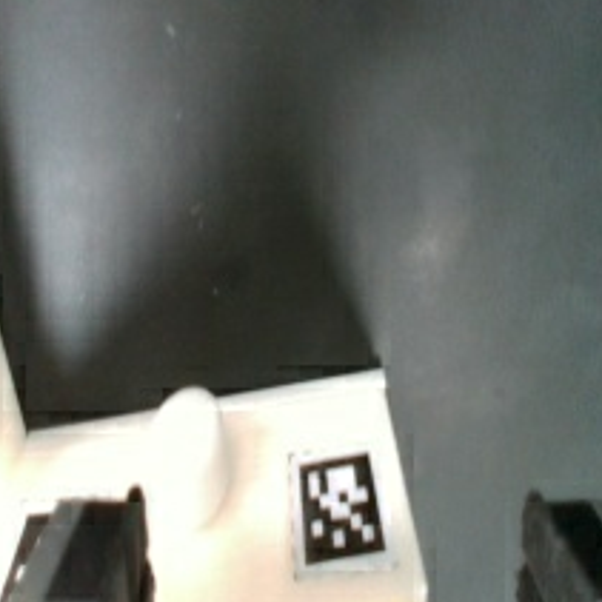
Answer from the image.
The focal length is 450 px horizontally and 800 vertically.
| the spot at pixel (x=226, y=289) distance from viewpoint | 5.2 inches |
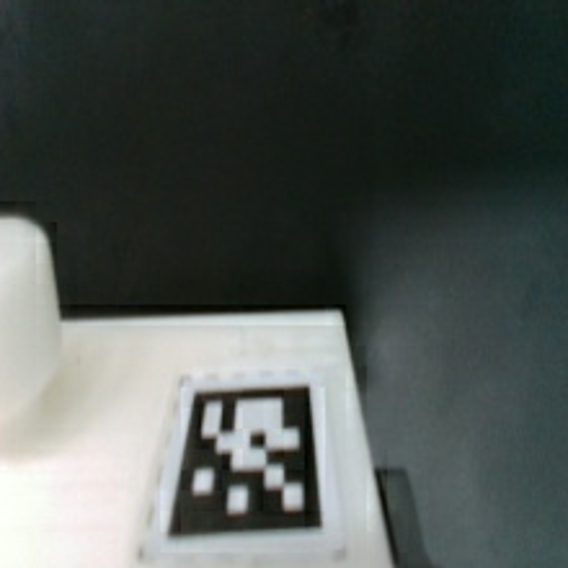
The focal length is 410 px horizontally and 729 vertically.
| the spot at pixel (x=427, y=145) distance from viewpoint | 3.4 inches |
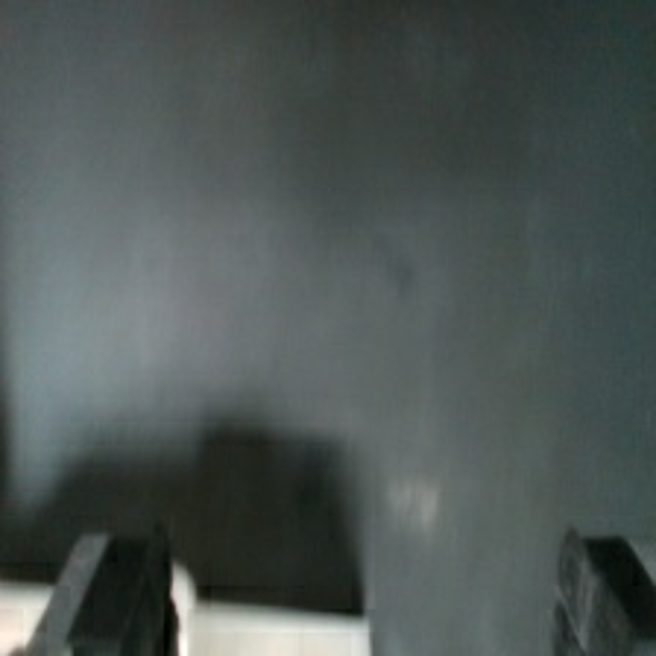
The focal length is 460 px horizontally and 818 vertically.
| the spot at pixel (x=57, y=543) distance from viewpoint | 5.3 inches |
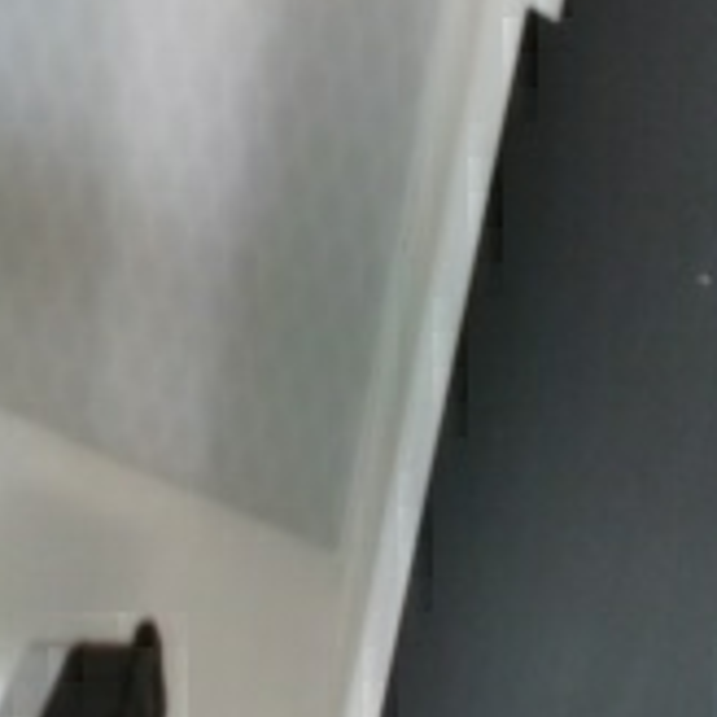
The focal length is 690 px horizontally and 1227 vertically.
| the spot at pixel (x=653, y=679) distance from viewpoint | 6.0 inches |
